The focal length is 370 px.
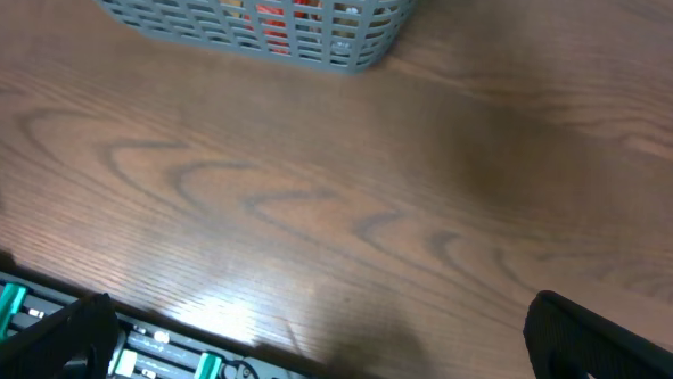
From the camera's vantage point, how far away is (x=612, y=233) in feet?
1.530

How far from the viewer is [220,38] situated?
43.9cm

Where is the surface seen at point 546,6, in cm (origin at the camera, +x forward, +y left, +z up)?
(51.7, -28.8, 25.3)

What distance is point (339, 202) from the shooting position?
45.3 centimetres

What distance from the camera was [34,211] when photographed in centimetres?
43.0

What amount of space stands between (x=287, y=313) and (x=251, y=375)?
2.95 inches

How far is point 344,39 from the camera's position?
1.243 ft

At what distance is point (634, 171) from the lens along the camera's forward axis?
48.2 centimetres

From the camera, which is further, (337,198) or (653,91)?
(653,91)

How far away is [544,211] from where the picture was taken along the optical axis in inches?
18.36

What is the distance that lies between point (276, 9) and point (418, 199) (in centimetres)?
26.8

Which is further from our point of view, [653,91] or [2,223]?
[653,91]

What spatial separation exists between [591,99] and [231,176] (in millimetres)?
478

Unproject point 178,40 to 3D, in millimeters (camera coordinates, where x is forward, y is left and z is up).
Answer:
(464, 203, 191)

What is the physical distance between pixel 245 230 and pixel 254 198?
0.040 meters

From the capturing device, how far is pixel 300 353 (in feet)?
1.385

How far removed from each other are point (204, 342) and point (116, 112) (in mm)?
304

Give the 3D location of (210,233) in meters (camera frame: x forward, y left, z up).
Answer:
(0.438, 0.152, -0.053)

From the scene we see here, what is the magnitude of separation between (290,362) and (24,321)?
299 millimetres

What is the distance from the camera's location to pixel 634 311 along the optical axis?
1.483 feet

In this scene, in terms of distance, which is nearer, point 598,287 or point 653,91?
point 598,287
